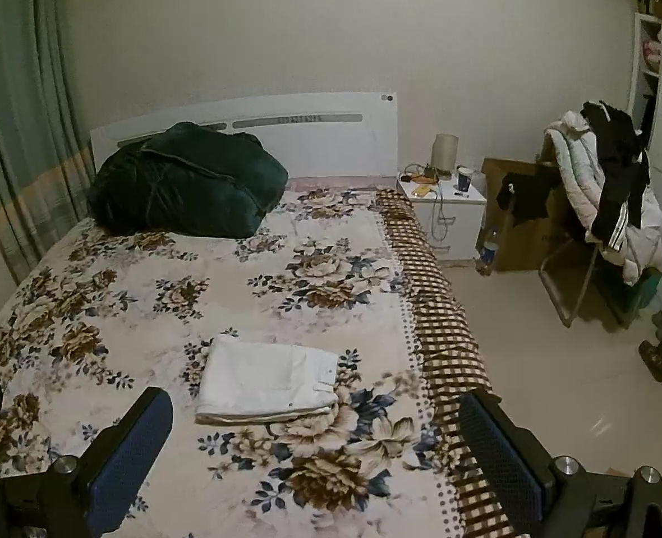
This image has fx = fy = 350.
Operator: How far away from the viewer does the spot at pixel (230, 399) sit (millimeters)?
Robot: around 668 millimeters
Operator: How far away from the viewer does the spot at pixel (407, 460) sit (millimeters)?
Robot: around 584 millimeters
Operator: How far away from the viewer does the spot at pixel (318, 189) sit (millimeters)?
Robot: around 1652 millimeters
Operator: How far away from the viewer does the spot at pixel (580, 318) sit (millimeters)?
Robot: around 1592 millimeters
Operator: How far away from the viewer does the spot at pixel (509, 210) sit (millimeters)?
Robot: around 1616 millimeters
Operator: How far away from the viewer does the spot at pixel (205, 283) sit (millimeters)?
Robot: around 1053 millimeters
